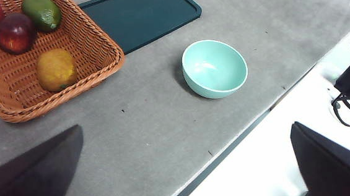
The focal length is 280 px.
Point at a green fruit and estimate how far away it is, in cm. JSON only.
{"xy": [42, 11], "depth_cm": 49.1}
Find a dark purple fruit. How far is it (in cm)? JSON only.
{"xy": [15, 33], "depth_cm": 45.0}
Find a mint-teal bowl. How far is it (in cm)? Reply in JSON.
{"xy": [214, 69], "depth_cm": 54.5}
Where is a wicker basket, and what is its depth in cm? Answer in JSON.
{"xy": [91, 35], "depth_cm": 49.0}
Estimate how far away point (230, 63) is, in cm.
53.0
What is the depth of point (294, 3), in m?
0.772
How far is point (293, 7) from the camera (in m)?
0.761
